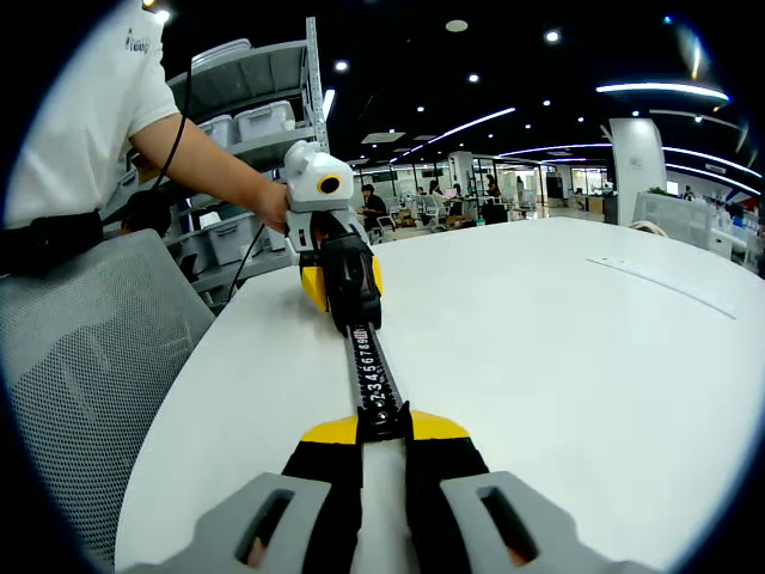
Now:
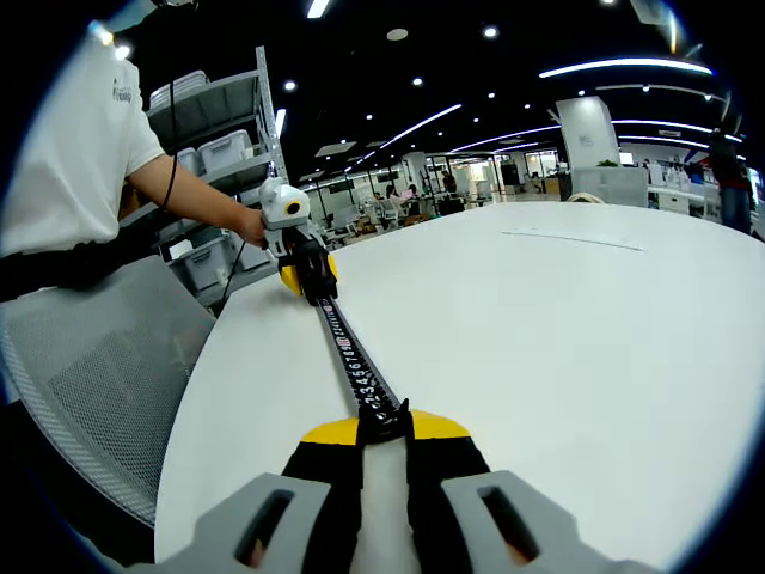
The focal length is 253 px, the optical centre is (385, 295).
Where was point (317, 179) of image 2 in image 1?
[360, 166]
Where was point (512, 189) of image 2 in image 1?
[555, 202]
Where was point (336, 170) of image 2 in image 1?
[381, 159]
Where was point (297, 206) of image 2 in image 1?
[335, 182]
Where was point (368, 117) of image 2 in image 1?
[419, 109]
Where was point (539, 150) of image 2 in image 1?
[586, 166]
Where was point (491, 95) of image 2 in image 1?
[547, 102]
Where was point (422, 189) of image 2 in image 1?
[467, 190]
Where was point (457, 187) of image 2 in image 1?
[501, 192]
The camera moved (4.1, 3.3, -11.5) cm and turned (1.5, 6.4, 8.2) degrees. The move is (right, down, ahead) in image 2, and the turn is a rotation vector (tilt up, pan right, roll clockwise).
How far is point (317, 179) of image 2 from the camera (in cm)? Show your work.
Match in image 1: (360, 166)
Lens distortion: too large to triangulate
Depth ≈ 527.9 cm
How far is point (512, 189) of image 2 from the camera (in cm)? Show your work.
Match in image 1: (555, 202)
Lens distortion: too large to triangulate
Depth ≈ 480.7 cm
